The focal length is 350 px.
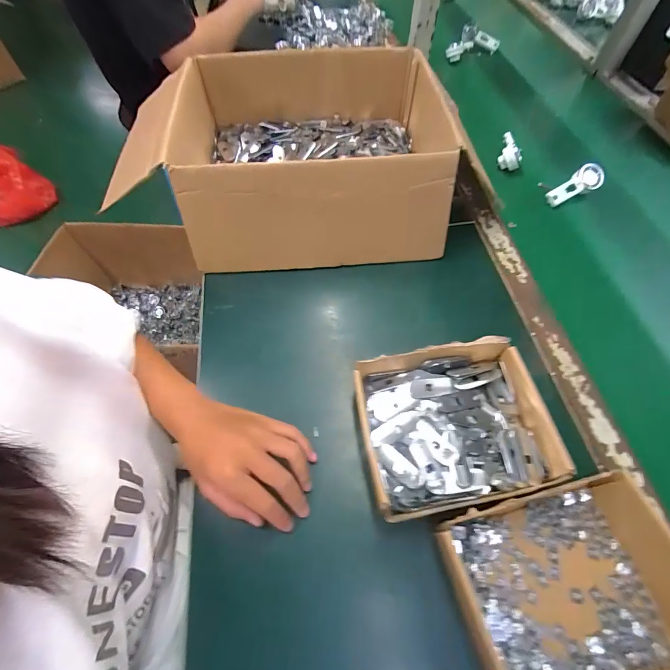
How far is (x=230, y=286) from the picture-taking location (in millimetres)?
465

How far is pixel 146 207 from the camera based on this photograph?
152.3 centimetres

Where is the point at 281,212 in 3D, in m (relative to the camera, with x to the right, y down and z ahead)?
(-0.064, -0.148, 0.419)

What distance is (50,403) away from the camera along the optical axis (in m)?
0.253

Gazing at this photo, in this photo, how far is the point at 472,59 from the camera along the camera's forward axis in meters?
0.835

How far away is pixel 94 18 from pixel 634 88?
1124mm

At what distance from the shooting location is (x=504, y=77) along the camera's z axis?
2.618ft

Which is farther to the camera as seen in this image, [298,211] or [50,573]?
[298,211]

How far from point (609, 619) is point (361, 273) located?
41.3 centimetres

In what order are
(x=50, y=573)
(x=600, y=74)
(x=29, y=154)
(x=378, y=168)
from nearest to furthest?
(x=50, y=573) < (x=378, y=168) < (x=600, y=74) < (x=29, y=154)

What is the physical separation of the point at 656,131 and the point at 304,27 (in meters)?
0.803

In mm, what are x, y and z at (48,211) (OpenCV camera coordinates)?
(-1326, -572, 1608)

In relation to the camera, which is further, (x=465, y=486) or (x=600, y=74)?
(x=600, y=74)

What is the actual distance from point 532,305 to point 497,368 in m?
0.133

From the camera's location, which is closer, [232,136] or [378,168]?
[378,168]

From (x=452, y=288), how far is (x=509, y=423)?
194 mm

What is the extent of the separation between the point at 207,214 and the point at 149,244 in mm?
791

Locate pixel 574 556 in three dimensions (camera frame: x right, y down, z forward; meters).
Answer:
(0.208, 0.193, 0.302)

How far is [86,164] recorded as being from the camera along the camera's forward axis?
57.11 inches

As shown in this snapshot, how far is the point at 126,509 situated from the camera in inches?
11.08

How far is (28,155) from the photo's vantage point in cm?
143.6

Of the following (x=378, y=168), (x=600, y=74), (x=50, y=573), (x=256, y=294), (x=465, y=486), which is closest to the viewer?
(x=50, y=573)

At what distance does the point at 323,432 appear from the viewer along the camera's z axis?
363 millimetres
